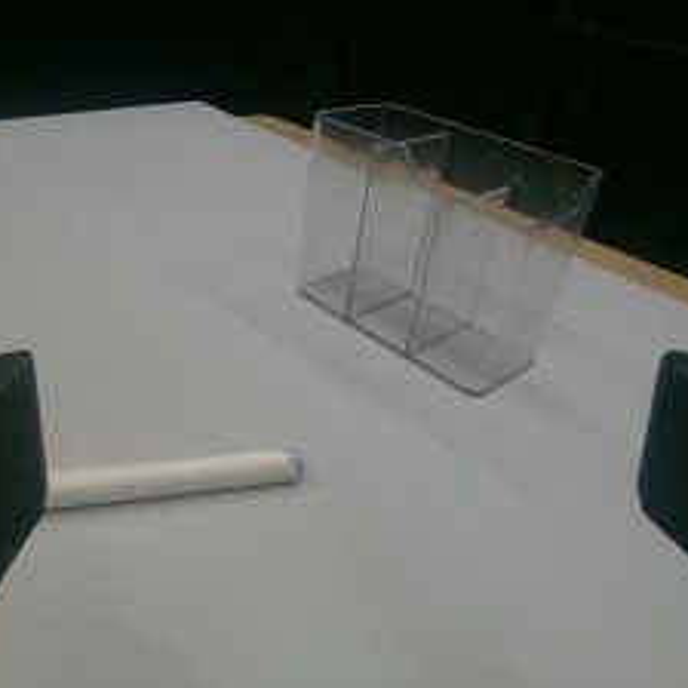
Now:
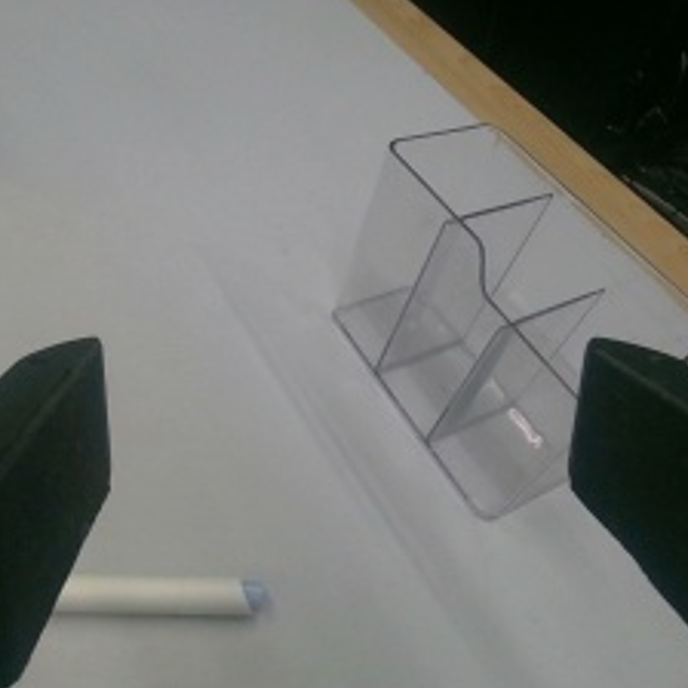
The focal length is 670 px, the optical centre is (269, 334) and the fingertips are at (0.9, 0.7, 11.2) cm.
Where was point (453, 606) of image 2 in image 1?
[472, 454]
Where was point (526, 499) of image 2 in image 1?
[506, 378]
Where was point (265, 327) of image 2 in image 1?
[241, 307]
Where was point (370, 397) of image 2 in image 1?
[349, 338]
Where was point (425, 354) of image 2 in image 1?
[384, 304]
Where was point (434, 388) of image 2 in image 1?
[401, 323]
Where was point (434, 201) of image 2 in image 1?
[363, 136]
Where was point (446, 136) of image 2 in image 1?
[357, 111]
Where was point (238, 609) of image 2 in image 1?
[286, 475]
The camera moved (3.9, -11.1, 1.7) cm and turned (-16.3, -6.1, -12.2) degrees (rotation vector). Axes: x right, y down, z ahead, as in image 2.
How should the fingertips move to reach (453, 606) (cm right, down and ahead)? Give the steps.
In image 1: (472, 454)
Lens distortion: small
Corrected for the turn = (472, 454) rotated by (16.3, 6.1, 12.2) degrees = (537, 313)
Disparity in y = 313 − 606 = -293 px
Pixels from centre = 313 − 334 = -21 px
Depth = (focal length × move down − pixels from centre × move ahead) / disparity = (670 × (-11.1) − (-21) × 1.7) / (-293) = (-7437 − (-35.7)) / (-293) = -7401.3 / (-293) = 25.3 cm
Right of the camera = (x − centre x) × depth / focal length = (453 − 269) × 25.3 / 670 = 6.9 cm
Down from the camera = (y − centre y) × depth / focal length = (606 − 334) × 25.3 / 670 = 10.3 cm
From the fingertips = (right, down, depth) − fingertips = (6.9, 10.3, 25.3) − (0.9, 0.7, 11.2) = (6.0, 9.6, 14.1) cm
Between the fingers? no
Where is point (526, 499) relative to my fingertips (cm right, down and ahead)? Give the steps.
In image 1: (506, 378)
Lens distortion: small
Corrected for the turn = (506, 378) rotated by (16.3, 6.1, 12.2) degrees = (598, 245)
Disparity in y = 245 − 499 = -254 px
Pixels from centre = 245 − 334 = -89 px
Depth = (focal length × move down − pixels from centre × move ahead) / disparity = (670 × (-11.1) − (-89) × 1.7) / (-254) = (-7437 − (-151.3)) / (-254) = -7285.7 / (-254) = 28.7 cm
Right of the camera = (x − centre x) × depth / focal length = (526 − 269) × 28.7 / 670 = 11.0 cm
Down from the camera = (y − centre y) × depth / focal length = (499 − 334) × 28.7 / 670 = 7.1 cm
From the fingertips = (right, down, depth) − fingertips = (11.0, 7.1, 28.7) − (0.9, 0.7, 11.2) = (10.1, 6.4, 17.5) cm
Between the fingers? no
